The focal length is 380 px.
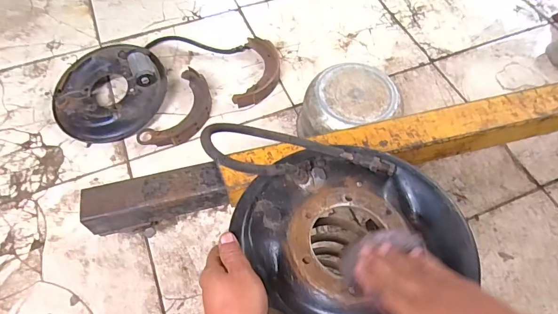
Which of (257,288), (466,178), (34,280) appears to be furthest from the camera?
(466,178)

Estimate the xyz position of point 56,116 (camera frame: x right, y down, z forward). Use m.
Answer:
(-0.523, -0.095, 0.891)

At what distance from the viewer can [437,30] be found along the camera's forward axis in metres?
1.046

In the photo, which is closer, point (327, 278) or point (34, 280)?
point (327, 278)

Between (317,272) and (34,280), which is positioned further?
(34,280)

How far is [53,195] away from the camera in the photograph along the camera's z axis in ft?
2.616

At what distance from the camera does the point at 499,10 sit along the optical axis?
3.553 ft

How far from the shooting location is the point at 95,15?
106.9 cm

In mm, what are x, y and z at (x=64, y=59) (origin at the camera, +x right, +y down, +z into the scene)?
(-553, -251, 977)

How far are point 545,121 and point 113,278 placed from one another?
0.853m

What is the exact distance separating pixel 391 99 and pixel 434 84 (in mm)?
254

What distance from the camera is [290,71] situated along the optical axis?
96.9 centimetres

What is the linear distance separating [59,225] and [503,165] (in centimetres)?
95.1

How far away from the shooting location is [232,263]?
0.376 m

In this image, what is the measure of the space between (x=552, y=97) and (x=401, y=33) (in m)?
0.435

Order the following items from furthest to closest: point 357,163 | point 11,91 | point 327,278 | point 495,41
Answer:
point 495,41, point 11,91, point 357,163, point 327,278

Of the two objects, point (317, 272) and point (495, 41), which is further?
point (495, 41)

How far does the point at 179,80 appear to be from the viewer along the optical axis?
0.942 metres

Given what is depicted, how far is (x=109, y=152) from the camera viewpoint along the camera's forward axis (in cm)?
85.0

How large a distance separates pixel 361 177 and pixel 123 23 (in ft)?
2.882

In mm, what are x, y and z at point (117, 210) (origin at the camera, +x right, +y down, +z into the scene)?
(-259, 86, 607)

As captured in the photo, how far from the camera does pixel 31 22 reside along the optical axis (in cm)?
105.5

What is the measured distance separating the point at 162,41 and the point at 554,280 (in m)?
1.033
